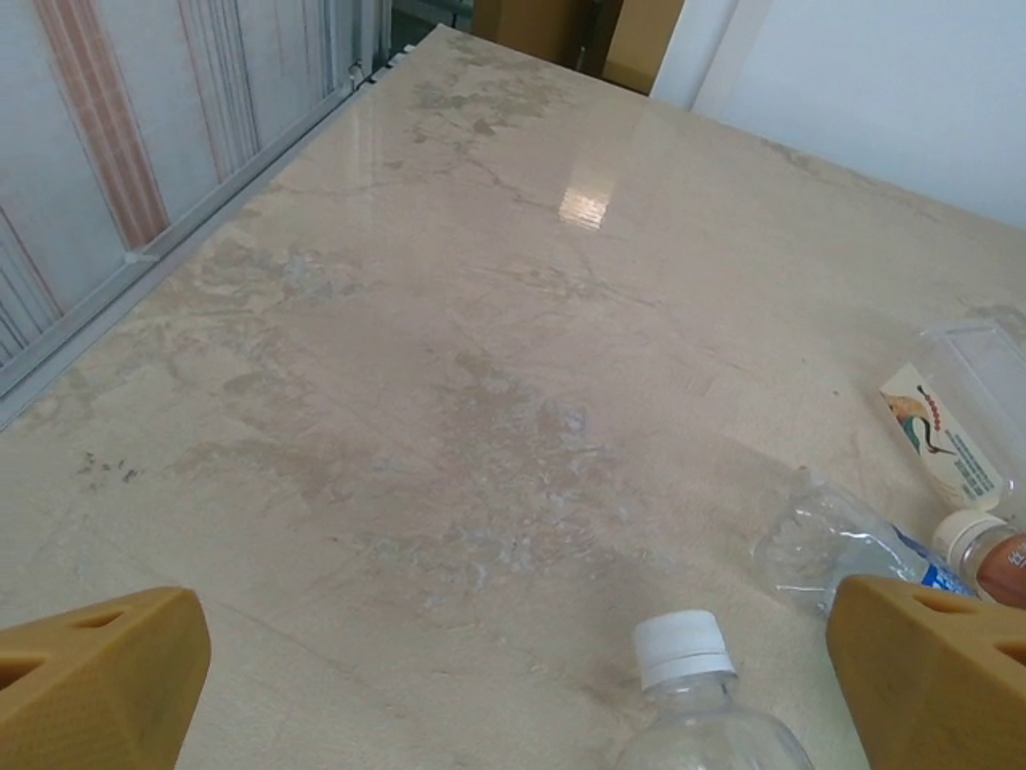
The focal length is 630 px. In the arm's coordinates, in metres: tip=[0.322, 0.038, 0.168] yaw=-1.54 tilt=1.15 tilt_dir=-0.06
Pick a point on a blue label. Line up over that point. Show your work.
Blue label: at (941, 573)
Going straight down, the gripper lands at: (422, 765)
Error right in the image ≈ 0.178 m
Error up in the image ≈ 0.057 m
Image right, in the arm's axes = (cos(yaw), sin(yaw)) = (cos(-1.54), sin(-1.54)) = (0.031, -1.000)
Image up, in the arm's axes = (-sin(yaw), cos(yaw)) = (1.000, 0.031)
Move = error right × image right + error up × image up = 0.178 × (0.031, -1.000) + 0.057 × (1.000, 0.031) = (0.063, -0.176) m
New position = tip + move = (0.322, 0.038) + (0.063, -0.176) = (0.385, -0.138) m
Distance to move = √(0.063² + (-0.176)²) = 0.187 m
Already lined up (within 0.02 m)? 0.187 ≥ 0.02, so no
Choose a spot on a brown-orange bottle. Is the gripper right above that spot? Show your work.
Brown-orange bottle: at (985, 549)
Going straight down, the gripper lands at: (422, 765)
Error right in the image ≈ 0.229 m
Error up in the image ≈ 0.081 m
Image right, in the arm's axes = (cos(yaw), sin(yaw)) = (cos(-1.54), sin(-1.54)) = (0.031, -1.000)
Image up, in the arm's axes = (-sin(yaw), cos(yaw)) = (1.000, 0.031)
Move = error right × image right + error up × image up = 0.229 × (0.031, -1.000) + 0.081 × (1.000, 0.031) = (0.088, -0.226) m
New position = tip + move = (0.322, 0.038) + (0.088, -0.226) = (0.410, -0.188) m
Distance to move = √(0.088² + (-0.226)²) = 0.243 m
Lined up (within 0.02 m)? 0.243 ≥ 0.02, so no
